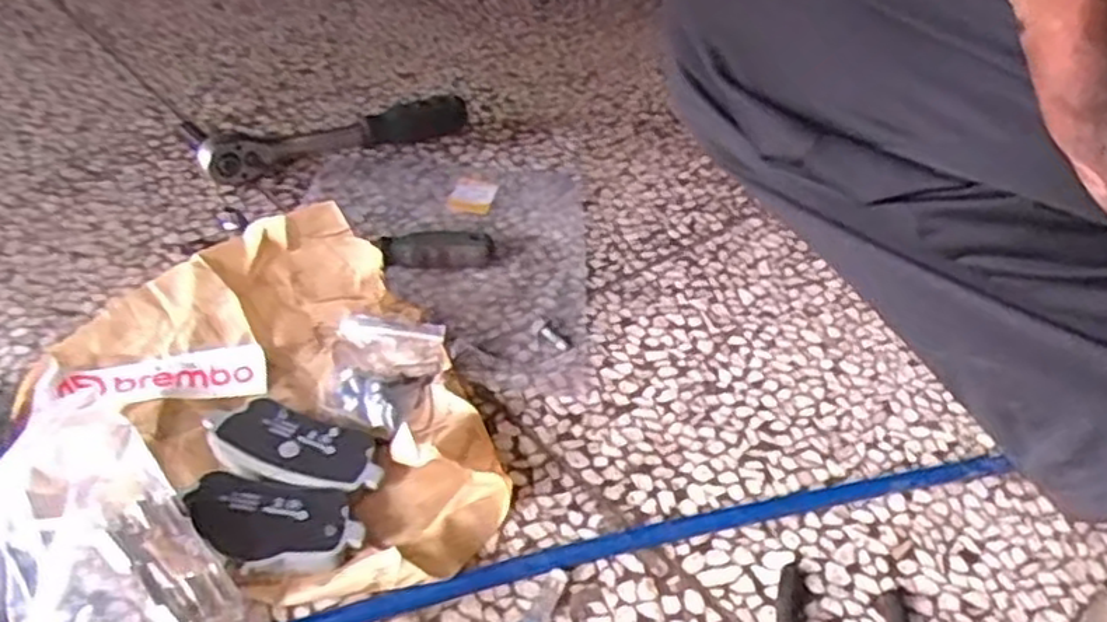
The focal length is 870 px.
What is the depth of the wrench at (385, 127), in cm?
79.4
